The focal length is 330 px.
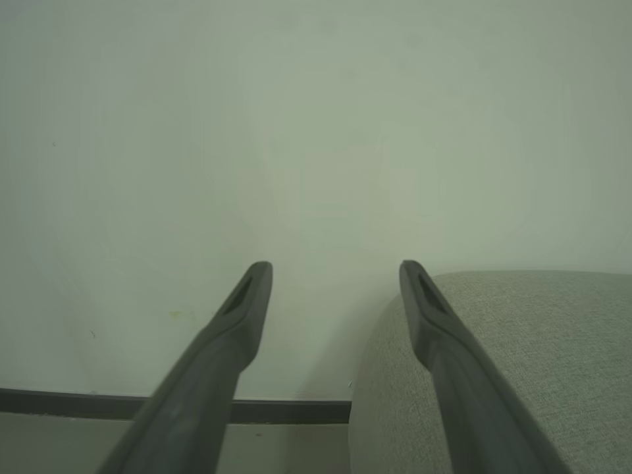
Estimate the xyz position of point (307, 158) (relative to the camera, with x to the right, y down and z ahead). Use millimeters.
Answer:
(-8, -82, 348)

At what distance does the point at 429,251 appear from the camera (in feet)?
1.244

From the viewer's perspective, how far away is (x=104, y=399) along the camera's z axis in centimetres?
49.1

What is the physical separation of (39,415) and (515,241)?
739 mm

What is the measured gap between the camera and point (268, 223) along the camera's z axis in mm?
378

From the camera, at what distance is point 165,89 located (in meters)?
0.332

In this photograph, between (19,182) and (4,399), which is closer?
(19,182)

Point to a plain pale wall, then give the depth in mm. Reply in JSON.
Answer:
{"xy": [347, 131], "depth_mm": 335}

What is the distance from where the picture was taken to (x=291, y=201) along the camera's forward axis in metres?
0.367

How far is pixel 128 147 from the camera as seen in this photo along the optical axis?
13.97 inches

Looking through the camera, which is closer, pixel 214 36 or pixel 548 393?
pixel 548 393

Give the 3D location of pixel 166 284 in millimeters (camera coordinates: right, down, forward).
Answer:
(-185, 60, 416)

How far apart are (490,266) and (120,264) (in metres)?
0.452

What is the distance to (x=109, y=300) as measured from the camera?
1.405 feet

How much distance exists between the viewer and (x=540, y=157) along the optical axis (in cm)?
32.9

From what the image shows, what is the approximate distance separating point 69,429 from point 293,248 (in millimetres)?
457

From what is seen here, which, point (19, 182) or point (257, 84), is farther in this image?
point (19, 182)

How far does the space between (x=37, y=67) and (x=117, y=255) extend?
0.200 m
